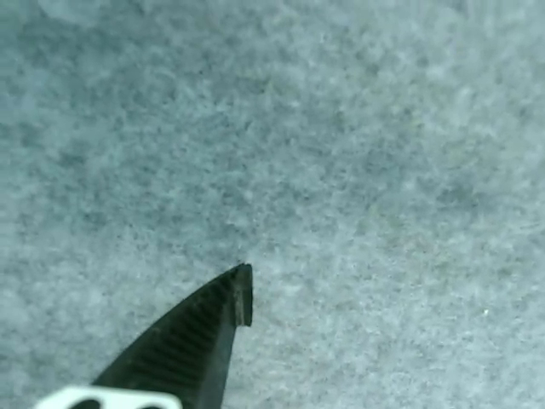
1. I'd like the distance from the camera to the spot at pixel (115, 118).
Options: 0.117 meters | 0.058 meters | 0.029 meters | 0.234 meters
0.117 meters
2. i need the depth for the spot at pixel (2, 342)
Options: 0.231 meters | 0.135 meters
0.135 meters
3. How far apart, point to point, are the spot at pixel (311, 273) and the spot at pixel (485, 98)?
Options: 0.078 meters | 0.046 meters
0.078 meters
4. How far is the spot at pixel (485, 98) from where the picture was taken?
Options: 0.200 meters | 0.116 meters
0.116 meters
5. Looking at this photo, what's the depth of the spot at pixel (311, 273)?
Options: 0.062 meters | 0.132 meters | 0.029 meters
0.132 meters
